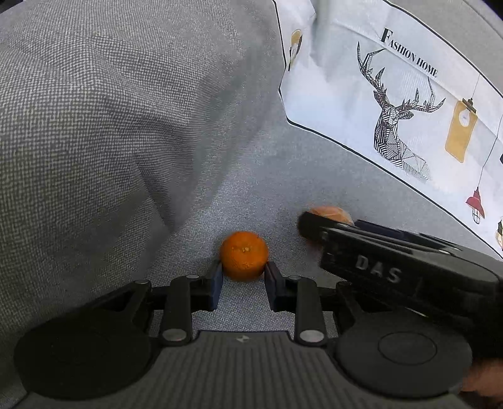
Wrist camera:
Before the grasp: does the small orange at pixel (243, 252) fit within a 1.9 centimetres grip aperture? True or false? False
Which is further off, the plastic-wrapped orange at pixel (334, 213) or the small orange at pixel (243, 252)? The plastic-wrapped orange
